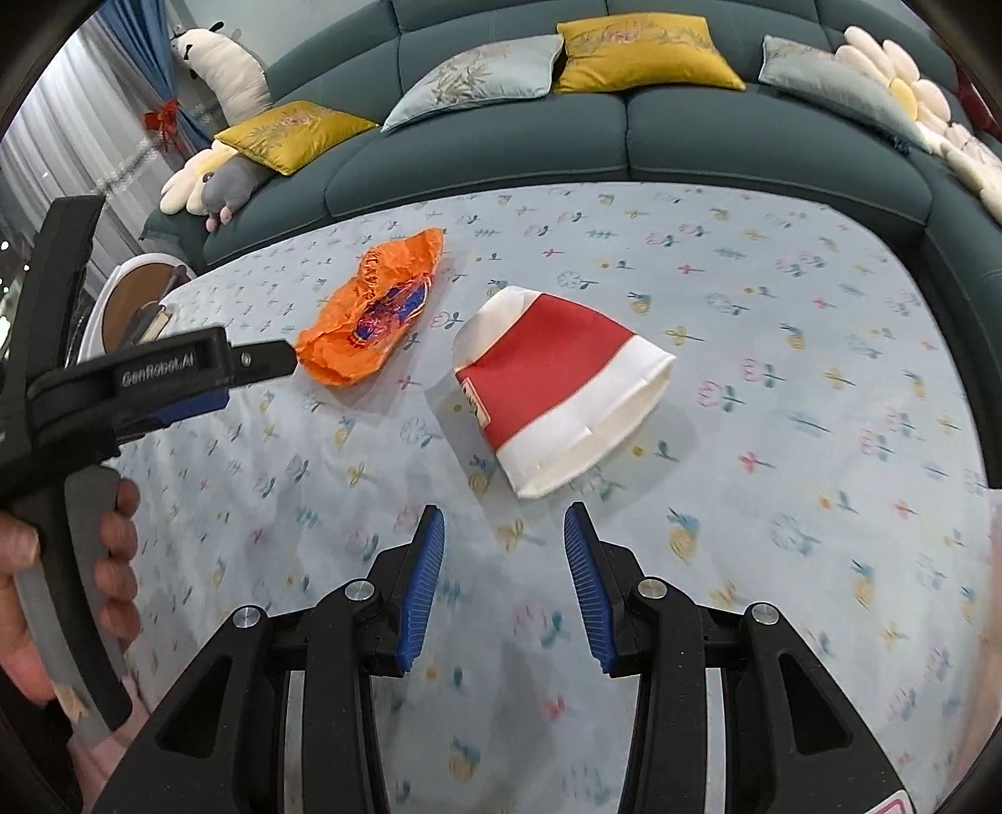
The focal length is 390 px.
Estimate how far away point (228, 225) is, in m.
0.892
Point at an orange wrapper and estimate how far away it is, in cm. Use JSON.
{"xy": [363, 320], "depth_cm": 26.4}
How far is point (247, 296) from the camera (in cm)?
38.7
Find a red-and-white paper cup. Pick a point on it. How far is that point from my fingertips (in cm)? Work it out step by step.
Where the fingertips would meet: at (506, 528), depth ≈ 12.9 cm
Red-and-white paper cup: at (558, 382), depth ≈ 16.3 cm
Forward = object depth − fingertip depth = 16.3 − 12.9 = 3.4 cm
Right of the fingertips ≈ 2.2 cm
Down from the fingertips ≈ -5.3 cm
Straight-line distance = √(forward² + right² + down²) = √(3.4² + 2.2² + (-5.3)²) = 6.7 cm
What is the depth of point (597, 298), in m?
0.226
